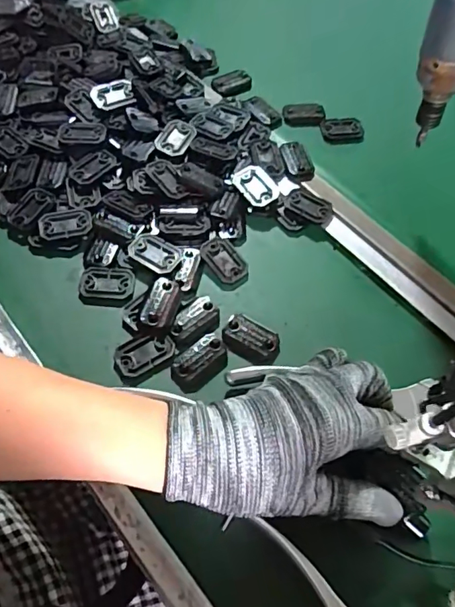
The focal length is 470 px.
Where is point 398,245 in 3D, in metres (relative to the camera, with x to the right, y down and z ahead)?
(0.147, -0.049, 0.406)

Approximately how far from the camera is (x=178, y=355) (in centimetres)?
34.6

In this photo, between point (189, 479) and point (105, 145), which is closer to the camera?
point (189, 479)

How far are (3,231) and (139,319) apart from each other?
5.81 inches

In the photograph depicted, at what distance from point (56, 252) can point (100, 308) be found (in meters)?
0.065

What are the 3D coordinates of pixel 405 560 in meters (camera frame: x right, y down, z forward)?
(0.107, 0.153, 0.281)

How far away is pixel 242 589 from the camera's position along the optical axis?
0.274 m

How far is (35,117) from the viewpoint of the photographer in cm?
44.7

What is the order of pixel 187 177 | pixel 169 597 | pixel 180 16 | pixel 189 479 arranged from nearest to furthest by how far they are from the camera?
1. pixel 189 479
2. pixel 169 597
3. pixel 187 177
4. pixel 180 16

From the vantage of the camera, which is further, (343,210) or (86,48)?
(86,48)

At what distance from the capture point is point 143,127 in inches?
17.08

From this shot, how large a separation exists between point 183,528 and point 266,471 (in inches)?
3.38

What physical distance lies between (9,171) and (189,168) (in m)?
0.158

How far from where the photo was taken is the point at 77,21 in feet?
1.693

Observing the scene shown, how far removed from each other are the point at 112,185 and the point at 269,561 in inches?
12.43

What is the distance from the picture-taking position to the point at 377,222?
421 millimetres

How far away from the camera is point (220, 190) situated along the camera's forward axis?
0.414 meters

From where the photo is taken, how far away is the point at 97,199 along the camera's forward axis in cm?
40.7

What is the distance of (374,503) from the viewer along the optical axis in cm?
25.7

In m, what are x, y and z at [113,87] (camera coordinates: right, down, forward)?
(-0.107, -0.203, 0.449)

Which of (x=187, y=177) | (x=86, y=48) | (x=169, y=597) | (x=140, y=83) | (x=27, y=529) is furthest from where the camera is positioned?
(x=86, y=48)

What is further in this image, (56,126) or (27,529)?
(56,126)

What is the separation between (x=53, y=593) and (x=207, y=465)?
0.614 feet
